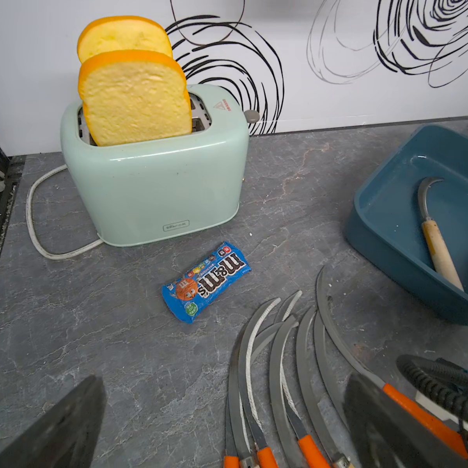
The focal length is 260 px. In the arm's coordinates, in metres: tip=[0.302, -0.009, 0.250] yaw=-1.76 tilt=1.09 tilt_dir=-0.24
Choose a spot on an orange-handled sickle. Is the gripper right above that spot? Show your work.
Orange-handled sickle: pixel (313, 449)
Spot straight below the gripper: (206, 418)
Error right in the picture: about 0.115 m
Error up in the picture: about -0.027 m
Picture right, in the arm's axes = (cos(yaw), sin(yaw)) = (cos(-1.76), sin(-1.76)) = (-0.188, -0.982)
Picture up, in the arm's axes = (-sin(yaw), cos(yaw)) = (0.982, -0.188)
Move = error right * picture right + error up * picture up = 0.115 * (-0.188, -0.982) + (-0.027) * (0.982, -0.188) = (-0.048, -0.108) m
Target = tip + move = (0.302, -0.009) + (-0.048, -0.108) = (0.254, -0.117) m
Length of the move = sqrt((-0.048)^2 + (-0.108)^2) = 0.118 m
Lined up (within 0.02 m)? 0.118 >= 0.02, so no
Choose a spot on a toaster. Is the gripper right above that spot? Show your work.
Toaster: pixel (160, 189)
Spot straight below the gripper: (206, 418)
Error right in the picture: about -0.065 m
Error up in the picture: about 0.214 m
Picture right, in the arm's axes = (cos(yaw), sin(yaw)) = (cos(-1.76), sin(-1.76)) = (-0.188, -0.982)
Picture up, in the arm's axes = (-sin(yaw), cos(yaw)) = (0.982, -0.188)
Move = error right * picture right + error up * picture up = -0.065 * (-0.188, -0.982) + 0.214 * (0.982, -0.188) = (0.222, 0.024) m
Target = tip + move = (0.302, -0.009) + (0.222, 0.024) = (0.524, 0.015) m
Length of the move = sqrt(0.222^2 + 0.024^2) = 0.223 m
Lined up (within 0.02 m)? 0.223 >= 0.02, so no
